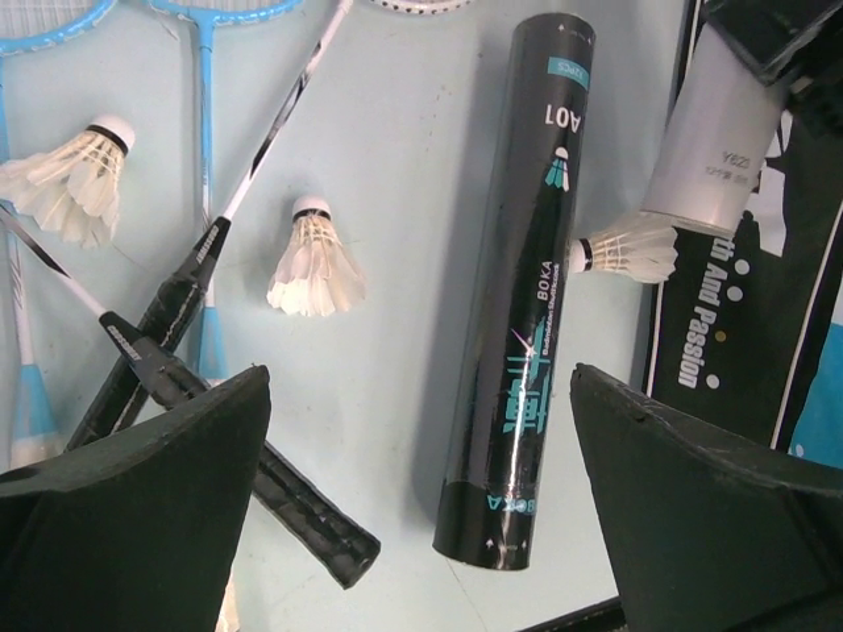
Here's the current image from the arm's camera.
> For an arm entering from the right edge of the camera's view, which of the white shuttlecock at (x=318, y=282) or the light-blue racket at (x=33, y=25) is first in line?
The white shuttlecock.
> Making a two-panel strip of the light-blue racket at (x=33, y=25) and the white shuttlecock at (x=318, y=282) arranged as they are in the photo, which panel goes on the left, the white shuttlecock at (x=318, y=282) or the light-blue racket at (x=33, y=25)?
The light-blue racket.
